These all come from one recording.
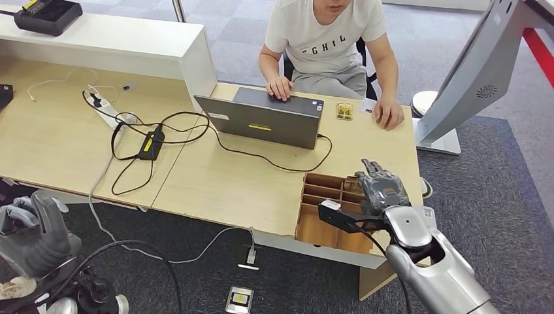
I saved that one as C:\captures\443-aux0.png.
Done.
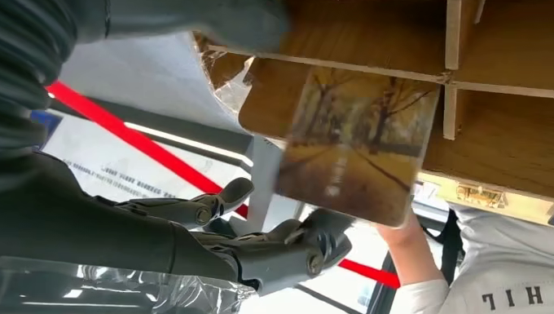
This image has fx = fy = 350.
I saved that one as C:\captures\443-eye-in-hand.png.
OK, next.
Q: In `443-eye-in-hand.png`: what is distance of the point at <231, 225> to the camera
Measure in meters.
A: ~1.32m
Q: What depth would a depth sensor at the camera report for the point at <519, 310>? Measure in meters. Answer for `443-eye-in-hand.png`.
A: ~0.67m
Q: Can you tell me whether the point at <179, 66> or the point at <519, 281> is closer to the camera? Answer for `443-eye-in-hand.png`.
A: the point at <519, 281>
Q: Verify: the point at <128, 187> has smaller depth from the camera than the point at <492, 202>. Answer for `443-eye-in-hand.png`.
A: no
